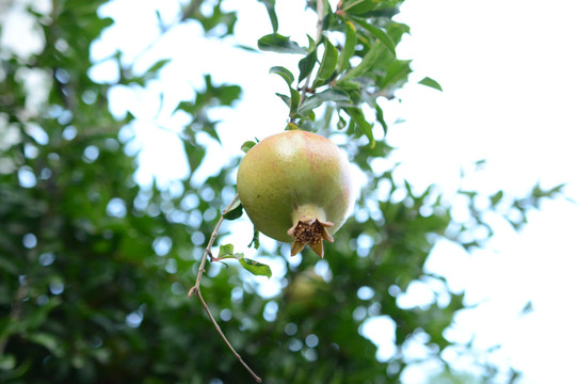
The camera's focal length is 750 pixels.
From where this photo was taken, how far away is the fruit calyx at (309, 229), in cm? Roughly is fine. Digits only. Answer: 50
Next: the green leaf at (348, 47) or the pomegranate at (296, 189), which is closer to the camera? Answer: pomegranate
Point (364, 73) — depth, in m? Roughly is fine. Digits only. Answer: 0.60
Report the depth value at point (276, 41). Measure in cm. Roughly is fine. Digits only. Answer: 57
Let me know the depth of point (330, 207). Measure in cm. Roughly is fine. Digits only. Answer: 51
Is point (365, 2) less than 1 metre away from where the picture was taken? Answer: yes
